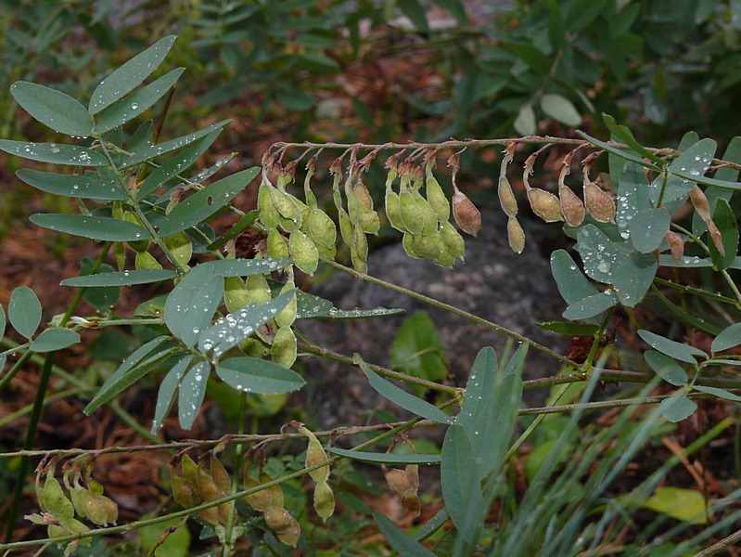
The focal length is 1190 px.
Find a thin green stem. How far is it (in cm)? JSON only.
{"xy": [453, 311], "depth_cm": 62.0}
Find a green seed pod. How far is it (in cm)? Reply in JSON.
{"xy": [315, 457], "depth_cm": 59.5}
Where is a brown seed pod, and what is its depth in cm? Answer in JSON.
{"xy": [466, 213], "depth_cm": 60.8}
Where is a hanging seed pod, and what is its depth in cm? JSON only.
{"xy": [436, 196], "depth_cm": 60.8}
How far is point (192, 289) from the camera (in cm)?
56.1
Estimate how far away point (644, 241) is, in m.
0.556
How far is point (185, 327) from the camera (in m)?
0.549
